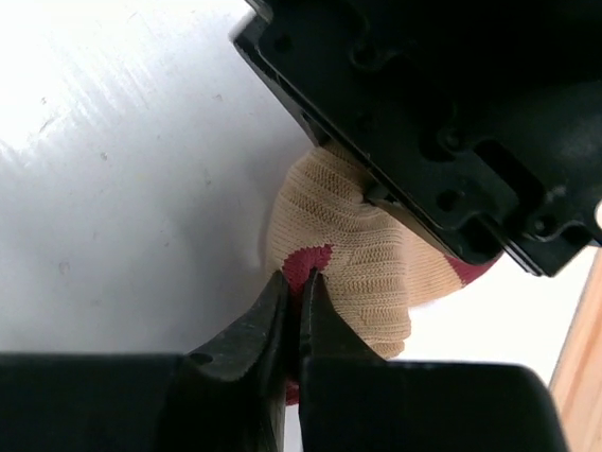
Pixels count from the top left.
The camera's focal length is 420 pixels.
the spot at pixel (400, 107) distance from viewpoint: 7.3 cm
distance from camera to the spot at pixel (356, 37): 7.2 cm
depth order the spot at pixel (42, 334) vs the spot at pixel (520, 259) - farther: the spot at pixel (42, 334)
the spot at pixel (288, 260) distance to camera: 14.0 cm
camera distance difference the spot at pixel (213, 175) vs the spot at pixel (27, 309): 3.7 cm
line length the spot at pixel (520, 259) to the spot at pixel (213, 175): 10.8 cm
